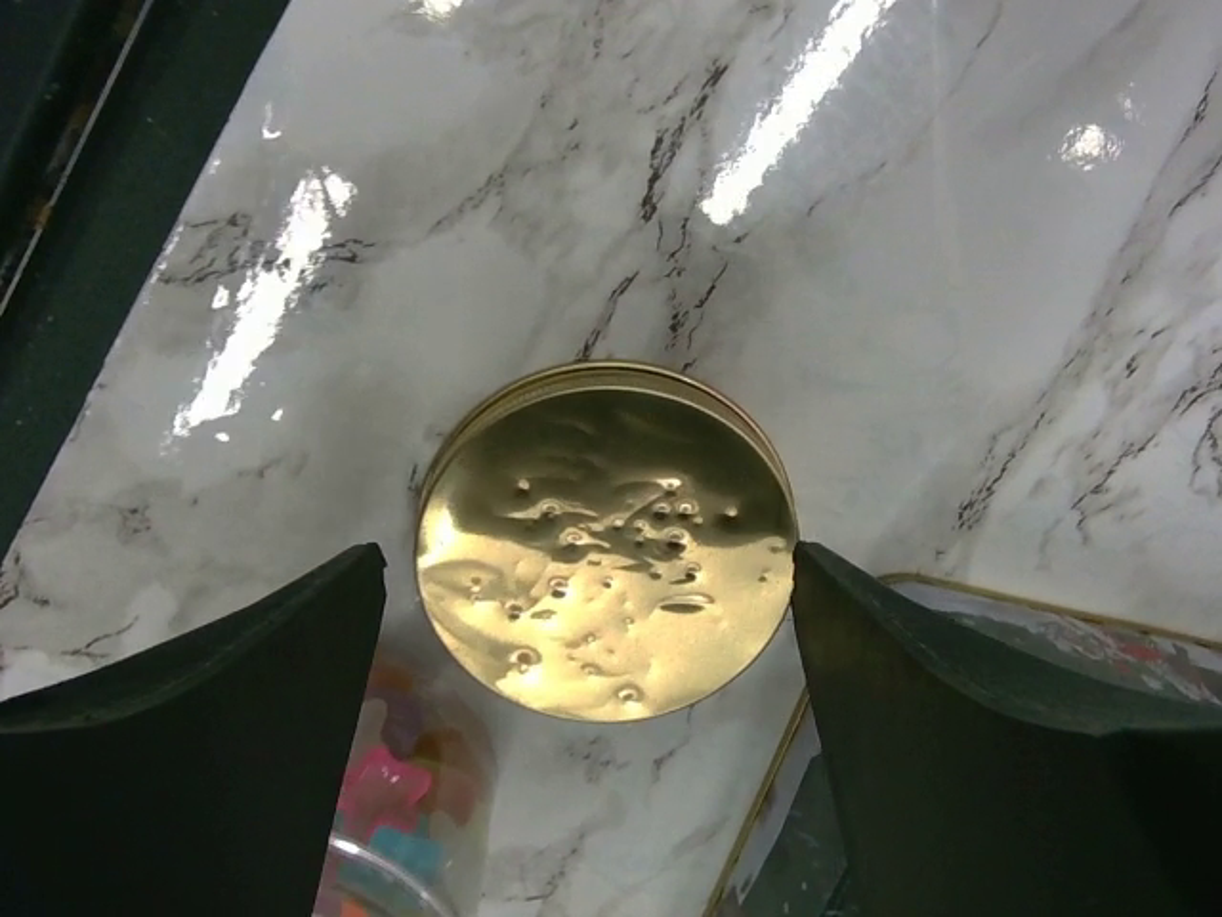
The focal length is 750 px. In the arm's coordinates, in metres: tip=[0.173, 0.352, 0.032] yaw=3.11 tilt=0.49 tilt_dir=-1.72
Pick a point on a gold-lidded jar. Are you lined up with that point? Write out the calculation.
Gold-lidded jar: pixel (608, 533)
Spot straight below the gripper: (584, 540)
Error right in the picture ≈ 0.005 m
Error up in the picture ≈ 0.002 m
Picture right, in the arm's axes = (cos(yaw), sin(yaw)) = (cos(3.11), sin(3.11)) = (-1.000, 0.032)
Picture up, in the arm's axes = (-sin(yaw), cos(yaw)) = (-0.032, -1.000)
Move = error right · picture right + error up · picture up = 0.005 · (-1.000, 0.032) + 0.002 · (-0.032, -1.000) = (-0.005, -0.002) m
New position = tip + move = (0.173, 0.352) + (-0.005, -0.002) = (0.168, 0.350) m
Length of the move = √((-0.005)² + (-0.002)²) = 0.005 m
Lined up (within 0.02 m)? 0.005 < 0.02, so yes
